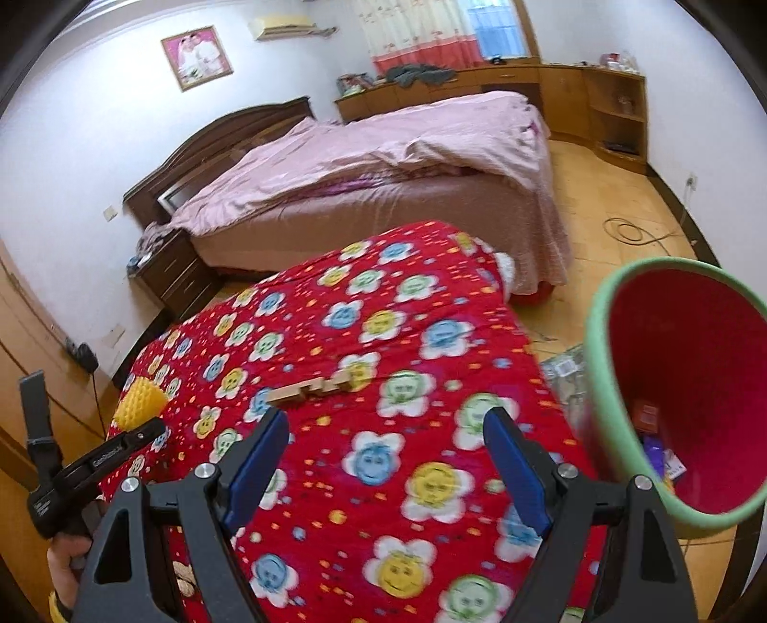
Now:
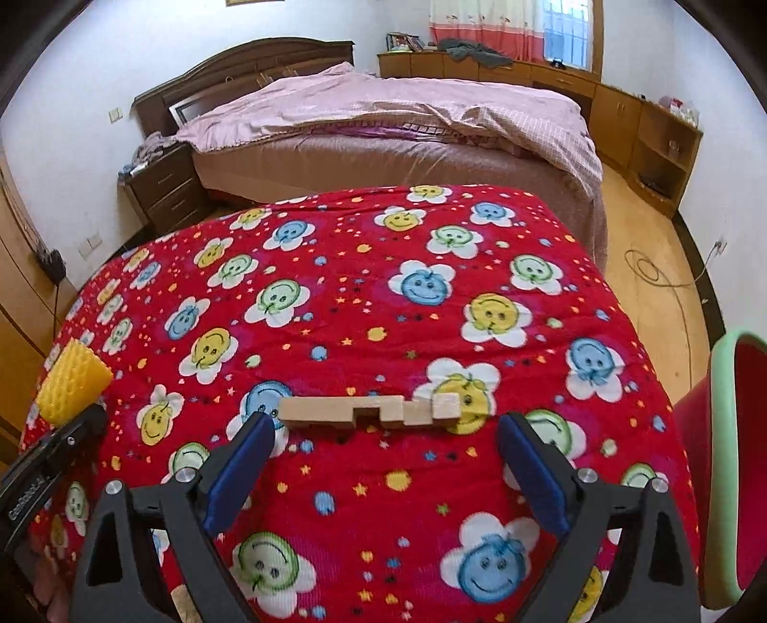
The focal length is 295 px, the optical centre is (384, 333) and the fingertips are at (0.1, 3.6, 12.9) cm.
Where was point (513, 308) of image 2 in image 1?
[393, 316]
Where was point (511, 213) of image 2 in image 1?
[410, 246]
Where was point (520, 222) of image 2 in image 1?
[415, 251]
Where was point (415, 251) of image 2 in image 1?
[340, 296]
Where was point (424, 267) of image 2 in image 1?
[344, 305]
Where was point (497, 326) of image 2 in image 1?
[381, 329]
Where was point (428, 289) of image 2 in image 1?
[345, 318]
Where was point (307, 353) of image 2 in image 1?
[282, 369]
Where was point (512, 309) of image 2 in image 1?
[392, 316]
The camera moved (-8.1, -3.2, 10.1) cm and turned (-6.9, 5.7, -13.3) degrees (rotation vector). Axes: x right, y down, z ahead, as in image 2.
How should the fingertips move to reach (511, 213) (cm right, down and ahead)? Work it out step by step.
Same point in image 1: (410, 246)
Lens distortion: too large to triangulate
Estimated depth ≈ 21.1 cm
Right of the camera ≈ 10.4 cm
Down from the camera ≈ -9.8 cm
From the fingertips = (right, down, depth) - fingertips = (10.4, -9.8, 21.1) - (0.1, 3.6, 12.9) = (10.3, -13.4, 8.2) cm
Would closing now pinch that exact spot? no
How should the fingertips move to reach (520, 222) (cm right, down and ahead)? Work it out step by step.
Same point in image 1: (415, 251)
Lens distortion: too large to triangulate
Estimated depth ≈ 20.4 cm
Right of the camera ≈ 10.8 cm
Down from the camera ≈ -8.8 cm
From the fingertips = (right, down, depth) - fingertips = (10.8, -8.8, 20.4) - (0.1, 3.6, 12.9) = (10.7, -12.4, 7.5) cm
Would closing now pinch that exact spot? no
